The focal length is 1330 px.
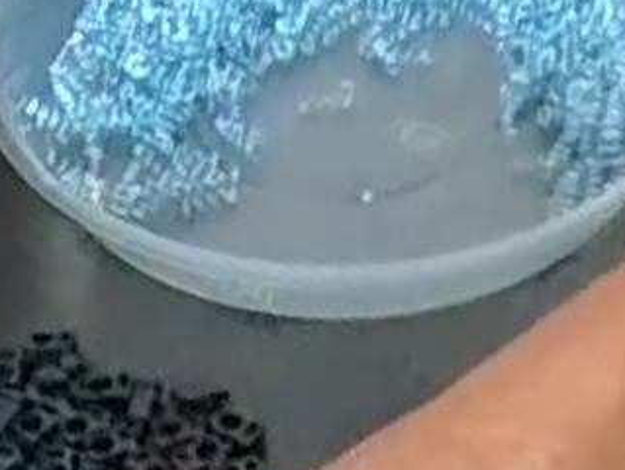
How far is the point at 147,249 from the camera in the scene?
366 mm

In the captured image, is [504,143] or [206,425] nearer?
[206,425]

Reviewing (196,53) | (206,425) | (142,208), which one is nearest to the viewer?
(206,425)

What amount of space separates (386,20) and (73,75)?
113 mm

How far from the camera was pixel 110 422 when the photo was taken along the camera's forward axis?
1.172 ft

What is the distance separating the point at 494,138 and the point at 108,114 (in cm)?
12.7

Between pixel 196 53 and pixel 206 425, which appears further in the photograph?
pixel 196 53

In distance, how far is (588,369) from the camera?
0.711 feet

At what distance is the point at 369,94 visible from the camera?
0.45 meters

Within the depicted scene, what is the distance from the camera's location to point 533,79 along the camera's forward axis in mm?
442

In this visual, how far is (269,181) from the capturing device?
0.42m

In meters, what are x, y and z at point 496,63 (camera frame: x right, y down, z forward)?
(0.063, -0.059, 0.455)

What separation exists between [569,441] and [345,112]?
0.26m

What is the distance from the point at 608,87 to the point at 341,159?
8.9 cm

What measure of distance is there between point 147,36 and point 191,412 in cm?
16.4

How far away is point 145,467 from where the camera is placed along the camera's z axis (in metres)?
0.35

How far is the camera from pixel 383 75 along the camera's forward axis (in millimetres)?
459

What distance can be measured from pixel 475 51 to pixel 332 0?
0.189ft

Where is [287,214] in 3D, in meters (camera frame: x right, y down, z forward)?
(-0.008, -0.007, 0.416)

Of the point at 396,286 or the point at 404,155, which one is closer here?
the point at 396,286

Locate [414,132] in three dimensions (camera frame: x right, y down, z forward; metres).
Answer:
(0.033, -0.034, 0.434)

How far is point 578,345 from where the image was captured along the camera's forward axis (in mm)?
224

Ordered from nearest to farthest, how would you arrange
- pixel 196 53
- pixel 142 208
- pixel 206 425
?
pixel 206 425 < pixel 142 208 < pixel 196 53
